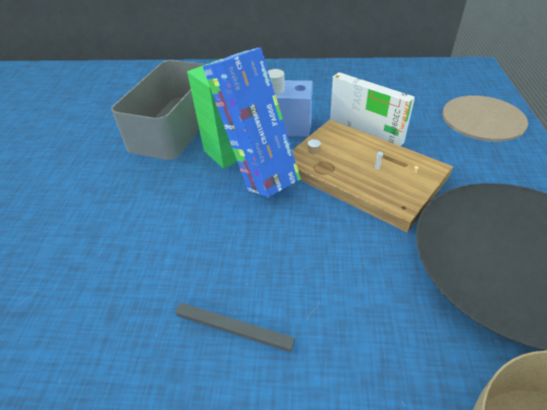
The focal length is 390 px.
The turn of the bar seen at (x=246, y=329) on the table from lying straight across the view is 19 deg.
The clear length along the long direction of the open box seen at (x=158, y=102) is 132 millimeters.
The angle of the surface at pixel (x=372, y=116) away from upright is 0 deg.
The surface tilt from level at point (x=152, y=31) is 90 deg.
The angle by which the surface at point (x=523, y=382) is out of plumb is 10 deg.
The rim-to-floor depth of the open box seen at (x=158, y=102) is 56 millimeters.
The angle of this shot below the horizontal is 45 deg.
